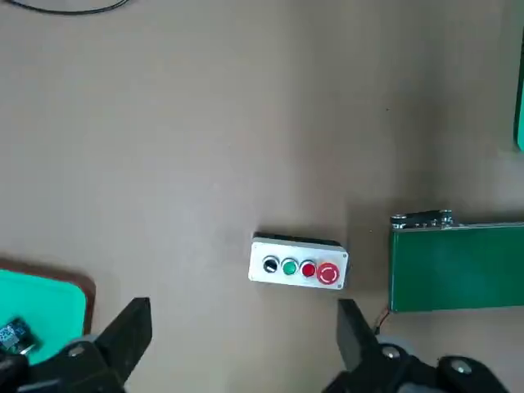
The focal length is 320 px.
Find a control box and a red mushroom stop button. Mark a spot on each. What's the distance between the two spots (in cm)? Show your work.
Control box: pixel (282, 259), depth ≈ 55.5 cm
Red mushroom stop button: pixel (328, 273), depth ≈ 54.1 cm
Difference across the image ≈ 8.0 cm
Depth difference = 55.5 - 54.1 = 1.4 cm
Distance = √(difference across the image² + depth difference²) = √(8.0² + 1.4²) = 8.1 cm
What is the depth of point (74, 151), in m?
0.589
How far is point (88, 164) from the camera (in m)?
0.593
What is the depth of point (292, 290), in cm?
63.7
